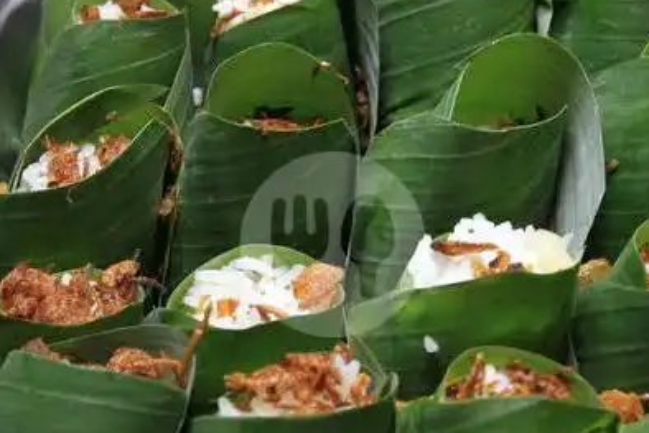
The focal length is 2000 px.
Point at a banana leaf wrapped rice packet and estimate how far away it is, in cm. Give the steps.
Position in the image: (470, 300)
Edge pixels: (354, 344), (577, 259)
Apparent span = √((577 − 354)² + (344 − 259)²) = 239 px
True span ≈ 9.0 cm
Depth = focal length × true span ÷ apparent span = 2000 × 9.0 ÷ 239 = 75.3 cm
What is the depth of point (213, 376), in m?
0.719
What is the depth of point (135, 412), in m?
0.687
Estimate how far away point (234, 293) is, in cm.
77.5
